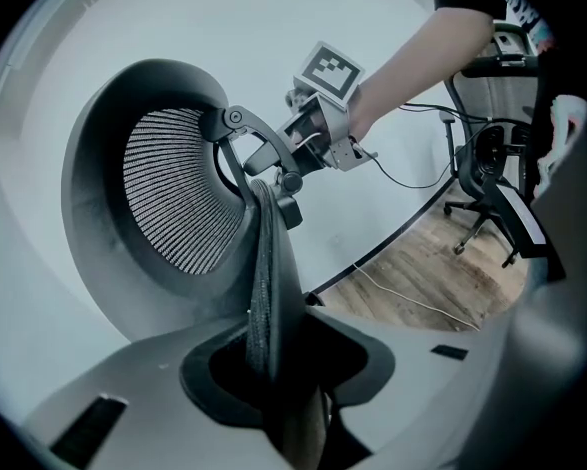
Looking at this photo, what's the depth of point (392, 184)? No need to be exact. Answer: Looks like 33 in.
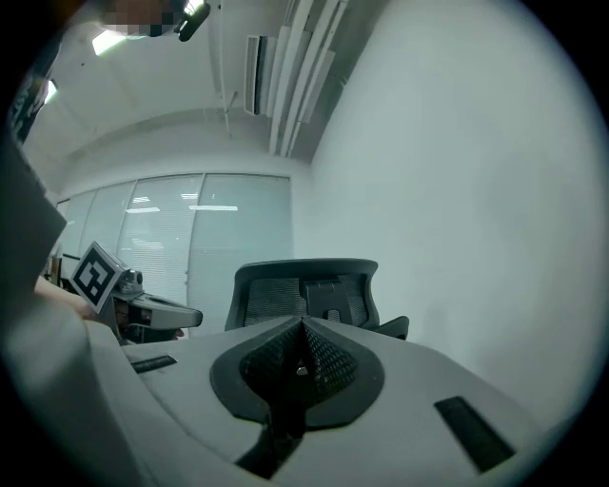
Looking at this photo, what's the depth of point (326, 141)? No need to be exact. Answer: Looks like 52 in.
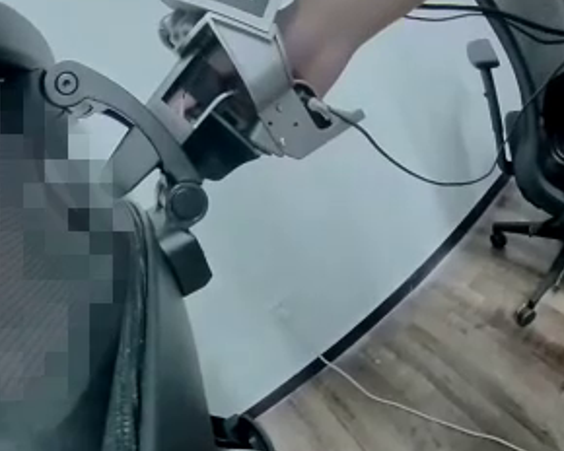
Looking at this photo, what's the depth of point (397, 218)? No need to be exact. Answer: Looks like 42 in.
